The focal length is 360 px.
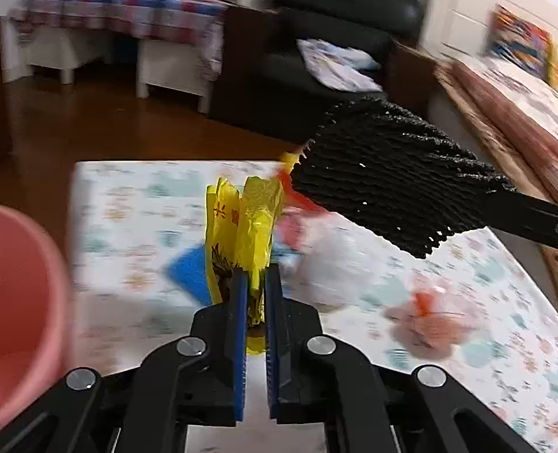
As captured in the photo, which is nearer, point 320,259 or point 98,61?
point 320,259

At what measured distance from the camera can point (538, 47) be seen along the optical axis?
1.360 metres

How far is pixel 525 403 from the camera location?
244mm

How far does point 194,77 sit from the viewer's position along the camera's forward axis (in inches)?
60.52

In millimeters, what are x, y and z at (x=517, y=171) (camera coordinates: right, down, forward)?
(529, -103, 654)

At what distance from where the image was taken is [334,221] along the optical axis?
39.9 cm

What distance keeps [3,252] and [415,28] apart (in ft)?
6.527

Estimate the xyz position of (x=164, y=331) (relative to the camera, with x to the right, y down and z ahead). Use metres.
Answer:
(-0.084, 0.081, 0.252)

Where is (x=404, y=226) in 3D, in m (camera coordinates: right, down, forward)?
(0.063, 0.001, 0.172)

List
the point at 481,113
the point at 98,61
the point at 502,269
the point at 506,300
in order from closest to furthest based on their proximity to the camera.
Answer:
the point at 506,300 → the point at 502,269 → the point at 481,113 → the point at 98,61

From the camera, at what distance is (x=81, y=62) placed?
171.2 cm

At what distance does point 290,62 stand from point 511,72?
990 mm

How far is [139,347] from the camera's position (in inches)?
9.26

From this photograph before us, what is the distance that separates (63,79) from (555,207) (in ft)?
7.159

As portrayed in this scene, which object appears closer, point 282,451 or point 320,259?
point 282,451

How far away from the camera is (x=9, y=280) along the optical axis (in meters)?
0.278

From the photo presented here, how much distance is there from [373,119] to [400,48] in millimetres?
1319

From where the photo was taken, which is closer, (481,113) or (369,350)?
(369,350)

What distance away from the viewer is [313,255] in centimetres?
30.1

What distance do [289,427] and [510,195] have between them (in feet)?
0.635

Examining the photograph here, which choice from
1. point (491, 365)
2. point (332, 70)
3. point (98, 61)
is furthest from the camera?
point (98, 61)

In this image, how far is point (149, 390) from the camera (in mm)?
65

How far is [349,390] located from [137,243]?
0.920 feet
